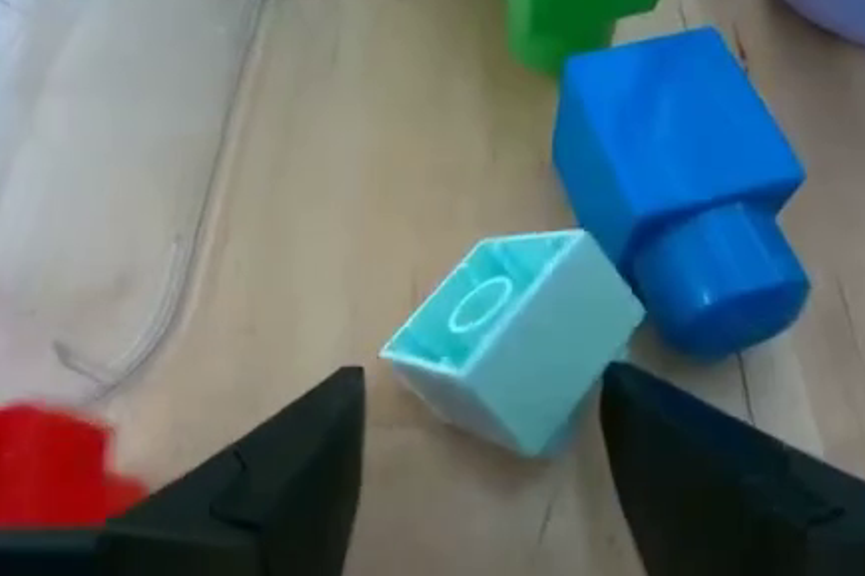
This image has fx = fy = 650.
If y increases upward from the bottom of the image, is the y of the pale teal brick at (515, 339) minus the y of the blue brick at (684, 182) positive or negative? Negative.
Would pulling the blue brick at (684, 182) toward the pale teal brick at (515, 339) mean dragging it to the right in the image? No.
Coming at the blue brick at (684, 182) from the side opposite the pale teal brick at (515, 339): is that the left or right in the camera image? Right.
